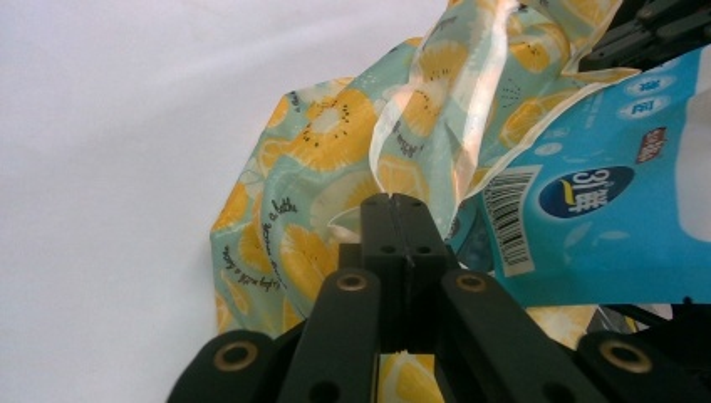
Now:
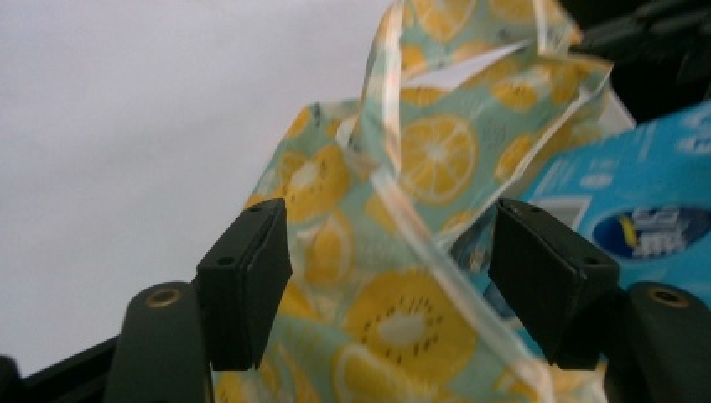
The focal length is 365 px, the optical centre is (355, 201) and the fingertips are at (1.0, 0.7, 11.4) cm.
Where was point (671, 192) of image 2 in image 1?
[607, 154]
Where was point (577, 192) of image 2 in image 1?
[532, 159]
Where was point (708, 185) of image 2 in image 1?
[637, 146]
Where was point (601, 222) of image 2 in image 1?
[547, 184]
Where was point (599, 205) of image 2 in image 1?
[548, 170]
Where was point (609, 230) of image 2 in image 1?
[553, 191]
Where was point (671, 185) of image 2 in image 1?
[608, 148]
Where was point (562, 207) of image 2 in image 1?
[518, 174]
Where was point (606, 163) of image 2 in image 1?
[559, 132]
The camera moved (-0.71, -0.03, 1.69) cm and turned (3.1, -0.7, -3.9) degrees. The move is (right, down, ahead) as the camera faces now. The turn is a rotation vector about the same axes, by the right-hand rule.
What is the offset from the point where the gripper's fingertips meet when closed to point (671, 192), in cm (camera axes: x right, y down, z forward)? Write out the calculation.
Same point in image 1: (607, 154)
Lens distortion: small
Corrected for the turn = (607, 154) rotated by (-3.1, 0.7, 3.9) degrees = (615, 191)
Parallax in x = 615 - 671 = -56 px
Pixels from centre = 615 - 355 = 260 px
Depth = (focal length * move right - pixels from centre * move ahead) / parallax = (365 * (-0.71) - 260 * 1.69) / (-56) = (-259.15 - 439.4) / (-56) = -698.55 / (-56) = 12.5 cm
Right of the camera = (x - centre x) * depth / focal length = (671 - 355) * 12.5 / 365 = 10.8 cm
Down from the camera = (y - centre y) * depth / focal length = (192 - 201) * 12.5 / 365 = -0.3 cm
Offset = (right, down, depth) - fingertips = (10.8, -0.3, 12.5) - (1.0, 0.7, 11.4) = (9.8, -1.0, 1.1) cm
Between the fingers? no
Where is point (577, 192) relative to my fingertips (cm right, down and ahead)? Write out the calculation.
Same point in image 1: (532, 159)
Lens distortion: small
Corrected for the turn = (532, 159) rotated by (-3.1, 0.7, 3.9) degrees = (539, 191)
Parallax in x = 539 - 577 = -38 px
Pixels from centre = 539 - 355 = 184 px
Depth = (focal length * move right - pixels from centre * move ahead) / parallax = (365 * (-0.71) - 184 * 1.69) / (-38) = (-259.15 - 310.96) / (-38) = -570.11 / (-38) = 15.0 cm
Right of the camera = (x - centre x) * depth / focal length = (577 - 355) * 15.0 / 365 = 9.1 cm
Down from the camera = (y - centre y) * depth / focal length = (192 - 201) * 15.0 / 365 = -0.4 cm
Offset = (right, down, depth) - fingertips = (9.1, -0.4, 15.0) - (1.0, 0.7, 11.4) = (8.1, -1.1, 3.6) cm
Between the fingers? no
